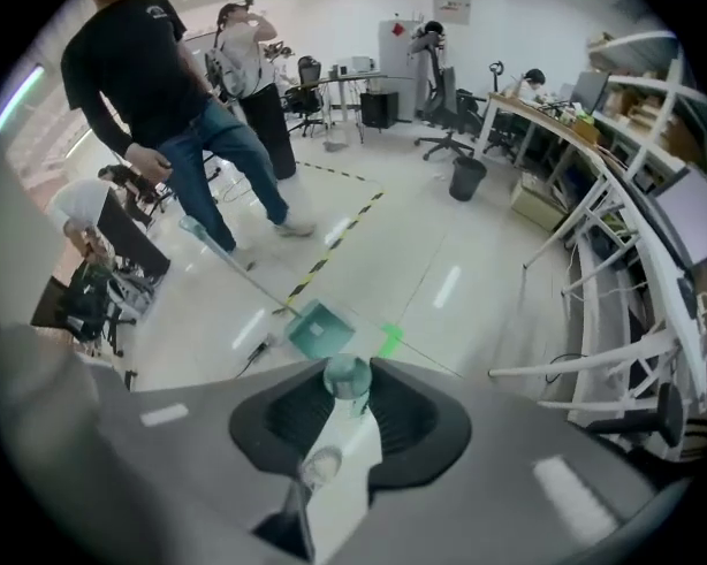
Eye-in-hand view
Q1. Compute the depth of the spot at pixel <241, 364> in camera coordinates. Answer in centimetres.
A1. 77.9cm.

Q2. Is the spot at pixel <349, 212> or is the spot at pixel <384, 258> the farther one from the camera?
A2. The spot at pixel <349, 212>.

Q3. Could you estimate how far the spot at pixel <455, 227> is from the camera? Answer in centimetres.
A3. 102.2cm.

